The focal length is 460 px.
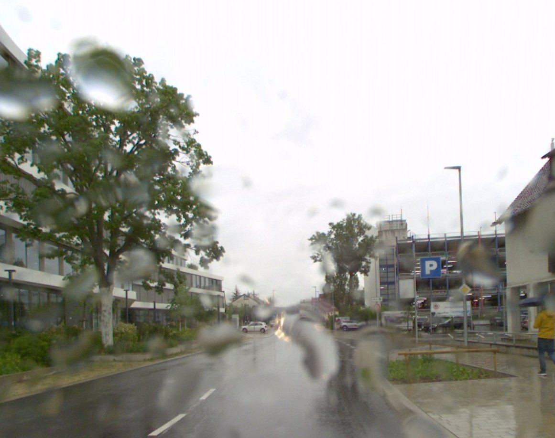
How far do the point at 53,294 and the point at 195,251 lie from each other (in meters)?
26.7

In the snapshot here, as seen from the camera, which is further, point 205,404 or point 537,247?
point 537,247

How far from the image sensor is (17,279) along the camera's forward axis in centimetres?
3714

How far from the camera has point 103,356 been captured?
18524mm

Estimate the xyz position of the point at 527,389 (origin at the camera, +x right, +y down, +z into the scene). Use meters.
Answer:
(4.91, 3.28, 8.45)

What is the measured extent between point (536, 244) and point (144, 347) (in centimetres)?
1873

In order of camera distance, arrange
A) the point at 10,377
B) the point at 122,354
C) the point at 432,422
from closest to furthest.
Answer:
the point at 432,422 < the point at 10,377 < the point at 122,354

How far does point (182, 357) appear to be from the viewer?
20.5 metres

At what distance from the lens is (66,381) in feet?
39.7

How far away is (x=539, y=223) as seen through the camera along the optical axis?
22.3 meters

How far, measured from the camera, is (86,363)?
15989 millimetres

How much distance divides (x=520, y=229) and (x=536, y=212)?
161cm

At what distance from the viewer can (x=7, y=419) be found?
11766mm

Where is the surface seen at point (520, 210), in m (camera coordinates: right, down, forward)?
(11.71, -0.28, 22.56)

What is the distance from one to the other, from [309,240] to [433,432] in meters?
70.6

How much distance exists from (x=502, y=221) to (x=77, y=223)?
804 inches

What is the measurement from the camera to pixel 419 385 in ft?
32.9

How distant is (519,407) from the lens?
6.89m

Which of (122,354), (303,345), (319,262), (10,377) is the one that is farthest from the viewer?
(319,262)

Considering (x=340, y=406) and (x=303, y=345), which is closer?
(x=340, y=406)

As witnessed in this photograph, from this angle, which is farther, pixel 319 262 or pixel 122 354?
pixel 319 262

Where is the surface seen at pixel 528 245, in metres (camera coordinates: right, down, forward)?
(12.25, 1.34, 22.52)

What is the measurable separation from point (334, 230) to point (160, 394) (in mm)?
71439
